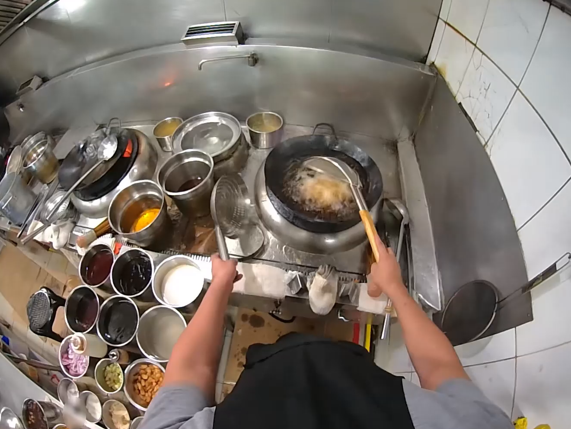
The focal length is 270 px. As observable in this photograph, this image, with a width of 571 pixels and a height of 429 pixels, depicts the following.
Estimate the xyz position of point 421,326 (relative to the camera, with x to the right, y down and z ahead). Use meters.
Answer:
(0.288, 0.228, 0.467)

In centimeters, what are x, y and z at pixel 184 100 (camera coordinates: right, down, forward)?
(-54.0, -63.0, 128.3)

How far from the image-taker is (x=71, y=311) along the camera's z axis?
656 millimetres

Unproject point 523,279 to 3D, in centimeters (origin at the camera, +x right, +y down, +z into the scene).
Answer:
(54.9, 13.2, 40.6)

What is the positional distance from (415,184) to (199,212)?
92.5cm

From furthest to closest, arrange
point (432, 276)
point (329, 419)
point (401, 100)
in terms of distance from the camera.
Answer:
point (401, 100), point (432, 276), point (329, 419)

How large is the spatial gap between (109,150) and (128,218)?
0.447m

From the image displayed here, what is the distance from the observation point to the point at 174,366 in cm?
38.5

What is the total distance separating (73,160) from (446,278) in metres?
1.668

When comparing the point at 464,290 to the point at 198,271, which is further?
the point at 198,271

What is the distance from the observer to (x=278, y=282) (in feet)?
2.730

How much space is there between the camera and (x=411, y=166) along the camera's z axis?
3.642 ft

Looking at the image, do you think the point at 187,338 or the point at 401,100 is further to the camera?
the point at 401,100

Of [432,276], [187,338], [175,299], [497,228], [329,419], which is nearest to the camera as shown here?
[329,419]

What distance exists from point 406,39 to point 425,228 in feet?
2.732

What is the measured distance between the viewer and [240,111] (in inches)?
49.60

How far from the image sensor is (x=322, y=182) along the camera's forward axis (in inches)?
37.84

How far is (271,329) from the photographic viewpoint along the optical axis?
138.5cm

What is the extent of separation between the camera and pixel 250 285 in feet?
2.736

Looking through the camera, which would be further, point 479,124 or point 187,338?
point 479,124

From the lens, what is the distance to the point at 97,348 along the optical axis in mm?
605

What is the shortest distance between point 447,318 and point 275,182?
714 mm

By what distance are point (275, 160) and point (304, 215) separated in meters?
0.231
